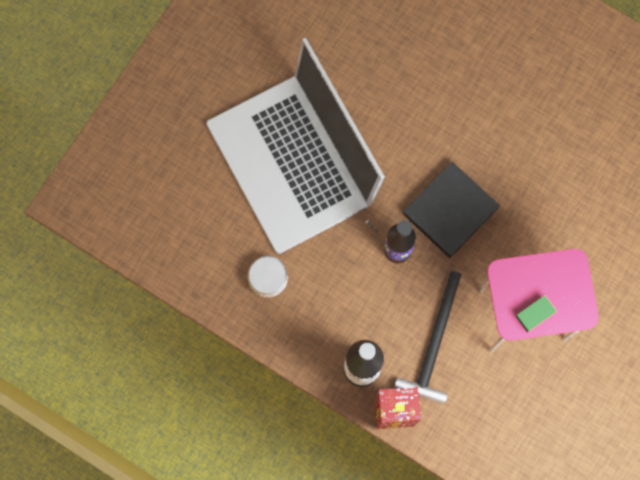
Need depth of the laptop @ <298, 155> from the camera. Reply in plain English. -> It's about 3.01 m away.
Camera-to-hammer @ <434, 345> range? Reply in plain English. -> Its depth is about 2.91 m.
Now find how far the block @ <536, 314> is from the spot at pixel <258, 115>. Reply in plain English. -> Around 0.79 m, point to point.
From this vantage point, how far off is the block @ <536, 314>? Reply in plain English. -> Roughly 2.65 m from the viewpoint.
